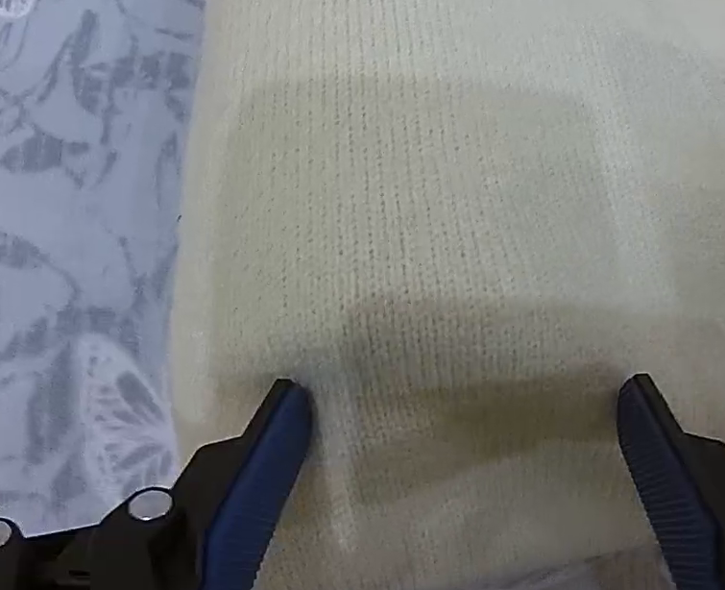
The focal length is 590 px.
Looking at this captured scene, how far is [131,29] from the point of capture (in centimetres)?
21.0

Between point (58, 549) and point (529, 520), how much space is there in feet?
0.348

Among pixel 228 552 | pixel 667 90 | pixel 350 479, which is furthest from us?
pixel 667 90

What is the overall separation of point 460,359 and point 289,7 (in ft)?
0.356

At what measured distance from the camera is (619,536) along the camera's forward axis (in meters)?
0.140

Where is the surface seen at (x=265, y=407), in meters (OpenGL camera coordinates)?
(-0.019, -0.021, -0.110)

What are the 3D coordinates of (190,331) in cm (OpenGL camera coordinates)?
(-4.1, -0.9, -13.6)

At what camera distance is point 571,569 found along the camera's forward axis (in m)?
0.179

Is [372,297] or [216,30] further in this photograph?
[216,30]

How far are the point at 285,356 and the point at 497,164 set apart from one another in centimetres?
7.4

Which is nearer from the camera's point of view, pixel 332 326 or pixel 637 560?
pixel 332 326

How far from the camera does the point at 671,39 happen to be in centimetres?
17.9

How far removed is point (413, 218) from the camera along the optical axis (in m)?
0.142

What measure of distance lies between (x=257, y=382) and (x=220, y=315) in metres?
0.018

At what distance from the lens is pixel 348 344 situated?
0.132 meters

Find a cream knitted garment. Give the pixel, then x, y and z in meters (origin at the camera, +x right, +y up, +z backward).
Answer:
[461, 143], at (0.025, 0.039, -0.150)

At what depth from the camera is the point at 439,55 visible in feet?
0.512

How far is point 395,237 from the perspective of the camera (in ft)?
0.457
